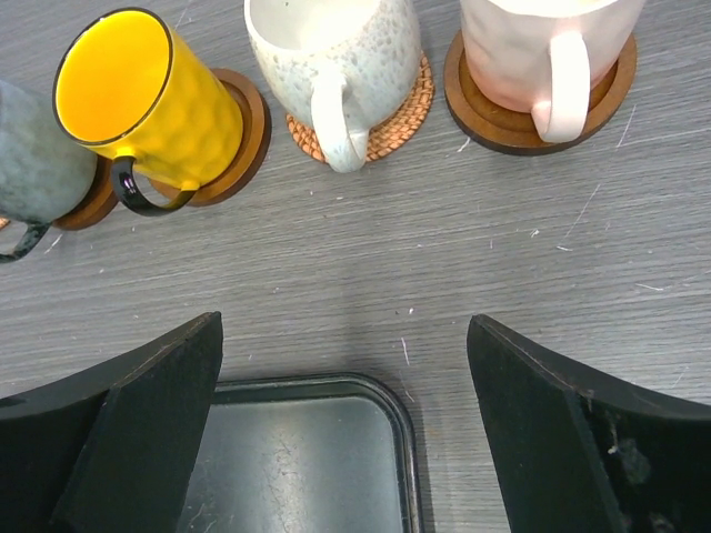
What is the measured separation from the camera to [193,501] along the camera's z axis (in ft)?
0.94

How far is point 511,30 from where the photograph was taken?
0.631ft

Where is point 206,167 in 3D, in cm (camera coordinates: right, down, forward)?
(-9.8, -7.1, 29.7)

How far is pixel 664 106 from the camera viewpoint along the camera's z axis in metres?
0.25

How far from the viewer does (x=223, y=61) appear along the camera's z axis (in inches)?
13.81

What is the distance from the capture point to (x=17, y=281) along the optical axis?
0.37m

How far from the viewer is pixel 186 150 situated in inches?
10.77

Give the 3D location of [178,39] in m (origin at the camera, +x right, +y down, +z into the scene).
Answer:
(-0.098, -0.133, 0.248)

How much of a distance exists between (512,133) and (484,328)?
0.568ft

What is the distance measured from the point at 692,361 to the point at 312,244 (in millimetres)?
225

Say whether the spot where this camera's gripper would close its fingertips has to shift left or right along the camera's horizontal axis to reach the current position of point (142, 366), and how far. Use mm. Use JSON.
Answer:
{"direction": "left", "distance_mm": 44}

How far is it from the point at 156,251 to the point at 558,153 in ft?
0.95

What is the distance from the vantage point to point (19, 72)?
423mm

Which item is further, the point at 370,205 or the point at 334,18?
the point at 370,205

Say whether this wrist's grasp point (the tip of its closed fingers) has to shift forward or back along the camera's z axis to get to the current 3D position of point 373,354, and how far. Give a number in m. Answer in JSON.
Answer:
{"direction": "forward", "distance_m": 0.122}

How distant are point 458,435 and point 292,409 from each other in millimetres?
103

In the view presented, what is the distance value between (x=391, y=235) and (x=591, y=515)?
0.22 m

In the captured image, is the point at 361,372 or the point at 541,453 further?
the point at 361,372

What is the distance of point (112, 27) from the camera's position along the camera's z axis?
26.4 centimetres

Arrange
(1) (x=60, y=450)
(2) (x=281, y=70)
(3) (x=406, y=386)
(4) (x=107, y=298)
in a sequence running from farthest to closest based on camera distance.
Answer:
(4) (x=107, y=298) → (3) (x=406, y=386) → (2) (x=281, y=70) → (1) (x=60, y=450)

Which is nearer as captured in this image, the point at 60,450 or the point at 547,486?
the point at 60,450

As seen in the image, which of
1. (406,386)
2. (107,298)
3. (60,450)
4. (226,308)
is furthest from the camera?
(107,298)

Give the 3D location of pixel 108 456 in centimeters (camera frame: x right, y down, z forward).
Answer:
(-4.5, 3.4, 8.0)

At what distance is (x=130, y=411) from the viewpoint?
8.8 cm

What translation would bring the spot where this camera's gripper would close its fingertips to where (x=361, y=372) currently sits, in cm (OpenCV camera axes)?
(1.0, 4.5, 12.2)

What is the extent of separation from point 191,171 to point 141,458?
0.24 m

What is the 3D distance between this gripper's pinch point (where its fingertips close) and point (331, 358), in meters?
0.14
